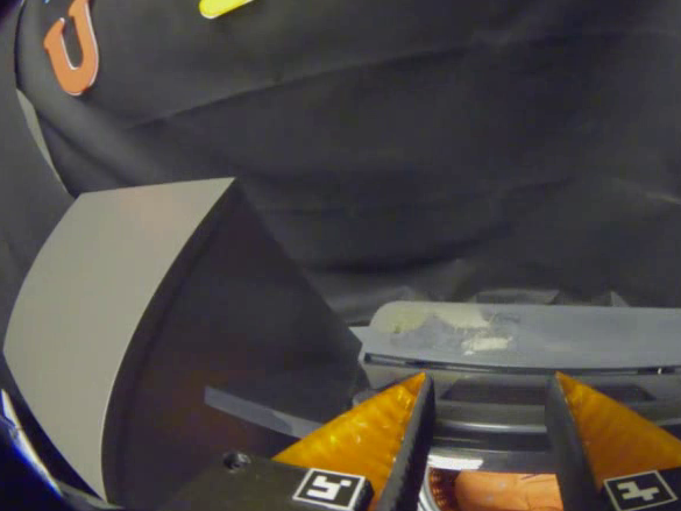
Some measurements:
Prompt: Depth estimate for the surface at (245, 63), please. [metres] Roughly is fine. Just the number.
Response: 0.50

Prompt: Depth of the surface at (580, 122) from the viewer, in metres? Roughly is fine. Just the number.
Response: 0.45

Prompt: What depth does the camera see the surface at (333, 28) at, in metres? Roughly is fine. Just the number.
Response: 0.42

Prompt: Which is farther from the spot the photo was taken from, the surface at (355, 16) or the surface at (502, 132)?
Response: surface at (502, 132)

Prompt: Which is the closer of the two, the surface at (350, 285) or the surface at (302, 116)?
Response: surface at (302, 116)

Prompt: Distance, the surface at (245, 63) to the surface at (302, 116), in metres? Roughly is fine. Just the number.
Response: 0.15

